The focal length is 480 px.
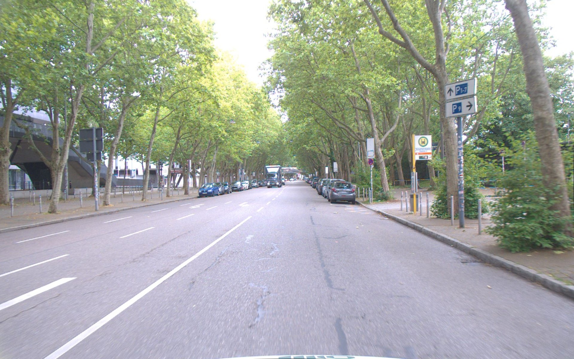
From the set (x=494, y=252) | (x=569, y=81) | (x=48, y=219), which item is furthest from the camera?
(x=569, y=81)

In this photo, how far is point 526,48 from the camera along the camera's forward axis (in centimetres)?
1029

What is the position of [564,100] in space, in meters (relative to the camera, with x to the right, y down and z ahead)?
(30.11, -8.04, 53.25)

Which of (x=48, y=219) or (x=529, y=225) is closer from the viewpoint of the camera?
(x=529, y=225)

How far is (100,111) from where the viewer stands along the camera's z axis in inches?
1777

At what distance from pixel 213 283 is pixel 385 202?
23634 millimetres

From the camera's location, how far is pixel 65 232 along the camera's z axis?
682 inches

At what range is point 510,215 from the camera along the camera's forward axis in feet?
33.5

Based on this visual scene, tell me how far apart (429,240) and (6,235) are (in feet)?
48.8

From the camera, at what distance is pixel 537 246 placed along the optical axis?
10074 millimetres

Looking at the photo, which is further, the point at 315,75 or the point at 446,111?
the point at 315,75

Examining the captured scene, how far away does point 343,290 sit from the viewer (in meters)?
6.80

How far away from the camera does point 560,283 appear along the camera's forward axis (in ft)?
23.9

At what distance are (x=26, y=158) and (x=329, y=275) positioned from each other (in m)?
53.8

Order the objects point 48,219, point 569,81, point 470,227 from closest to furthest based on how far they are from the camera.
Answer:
1. point 470,227
2. point 48,219
3. point 569,81

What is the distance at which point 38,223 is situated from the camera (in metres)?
21.0

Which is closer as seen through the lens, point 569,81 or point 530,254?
point 530,254

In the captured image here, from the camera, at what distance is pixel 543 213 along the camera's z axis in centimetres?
1056

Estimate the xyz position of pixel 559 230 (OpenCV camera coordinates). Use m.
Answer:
(5.43, 1.05, 9.78)

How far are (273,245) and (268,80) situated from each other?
2205cm

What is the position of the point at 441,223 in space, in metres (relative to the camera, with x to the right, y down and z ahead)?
(5.01, 1.48, 16.18)

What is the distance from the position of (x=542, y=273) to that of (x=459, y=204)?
30.9 ft

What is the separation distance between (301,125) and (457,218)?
121ft
